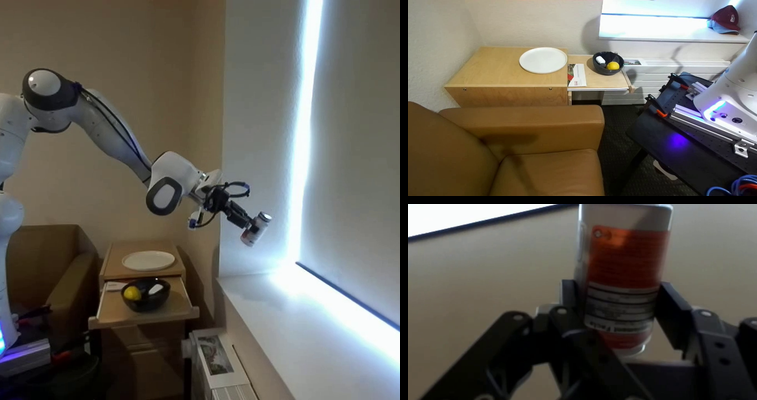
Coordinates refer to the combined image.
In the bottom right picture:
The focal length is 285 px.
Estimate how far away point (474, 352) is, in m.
0.095
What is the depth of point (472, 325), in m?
0.570
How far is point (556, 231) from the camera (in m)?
0.561
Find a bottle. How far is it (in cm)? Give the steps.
Pixel: (626, 259)
Endpoints: (575, 272), (660, 281)
Size in the image = √((660 - 575)² + (281 - 272)²) = 85 px
Actual size ≈ 4.3 cm
Distance = focal length × actual size / size in the image = 285 × 4.3 / 85 = 14.4 cm
